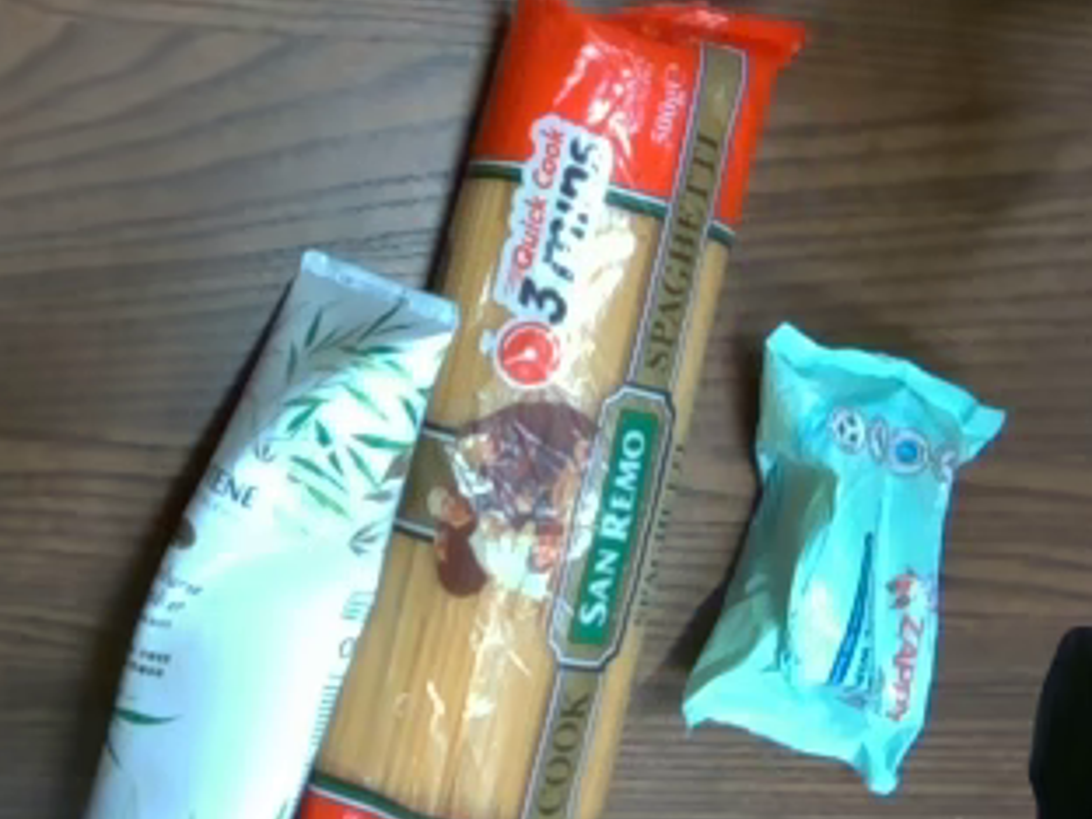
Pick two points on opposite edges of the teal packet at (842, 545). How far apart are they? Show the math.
Real size ~ 11.7 cm
Edge pixels: (789, 748), (891, 358)
Apparent size = sqrt((891 - 789)**2 + (748 - 358)**2) = 403 px
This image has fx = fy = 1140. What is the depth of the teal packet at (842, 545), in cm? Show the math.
Distance from the camera = focal length * real size / apparent size = 1140 * 11.7 / 403 = 33.1 cm
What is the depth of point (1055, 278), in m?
0.382
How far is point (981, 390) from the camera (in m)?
0.375
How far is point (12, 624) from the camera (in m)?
0.326
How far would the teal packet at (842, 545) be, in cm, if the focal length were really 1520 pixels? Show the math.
Distance from the camera = focal length * real size / apparent size = 1520 * 11.7 / 403 = 44.1 cm
